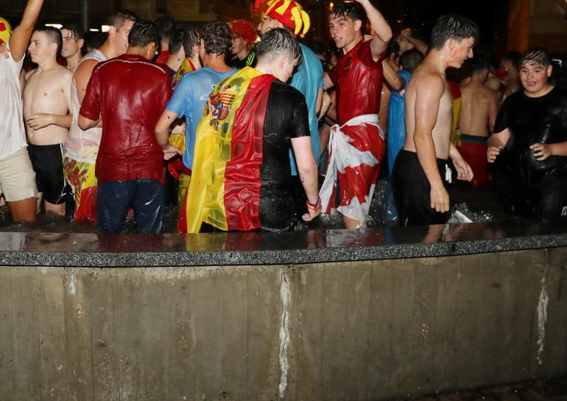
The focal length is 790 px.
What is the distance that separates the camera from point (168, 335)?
4106 millimetres

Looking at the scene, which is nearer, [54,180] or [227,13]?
[54,180]

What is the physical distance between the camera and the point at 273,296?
13.7 feet

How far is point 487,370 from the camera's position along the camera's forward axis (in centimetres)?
473

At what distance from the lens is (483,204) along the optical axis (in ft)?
27.2

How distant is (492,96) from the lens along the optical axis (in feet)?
33.2

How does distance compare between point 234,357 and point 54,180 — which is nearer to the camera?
point 234,357

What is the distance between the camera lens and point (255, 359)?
167 inches

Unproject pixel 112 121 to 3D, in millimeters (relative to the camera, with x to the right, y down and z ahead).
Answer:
(-1181, -546, 5386)

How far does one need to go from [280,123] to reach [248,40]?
2818 millimetres

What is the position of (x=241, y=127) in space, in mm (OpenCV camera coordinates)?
(-239, -420, 4507)

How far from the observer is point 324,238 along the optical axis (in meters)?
4.44

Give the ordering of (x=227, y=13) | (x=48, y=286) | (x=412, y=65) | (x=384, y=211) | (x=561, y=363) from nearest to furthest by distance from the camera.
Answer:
1. (x=48, y=286)
2. (x=561, y=363)
3. (x=384, y=211)
4. (x=412, y=65)
5. (x=227, y=13)

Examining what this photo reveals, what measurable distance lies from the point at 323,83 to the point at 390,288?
9.33 feet

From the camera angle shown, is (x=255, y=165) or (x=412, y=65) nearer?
(x=255, y=165)

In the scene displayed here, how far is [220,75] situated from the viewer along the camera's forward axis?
511cm

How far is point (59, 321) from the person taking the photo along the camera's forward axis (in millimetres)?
4022

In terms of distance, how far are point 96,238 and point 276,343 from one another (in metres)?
1.13

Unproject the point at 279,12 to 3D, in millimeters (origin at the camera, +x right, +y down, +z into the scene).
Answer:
(-31, -1465, 6094)

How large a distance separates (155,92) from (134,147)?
0.40 meters

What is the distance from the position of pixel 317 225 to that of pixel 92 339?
11.5ft

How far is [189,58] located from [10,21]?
38.1 metres

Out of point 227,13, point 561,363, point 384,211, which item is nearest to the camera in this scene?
point 561,363
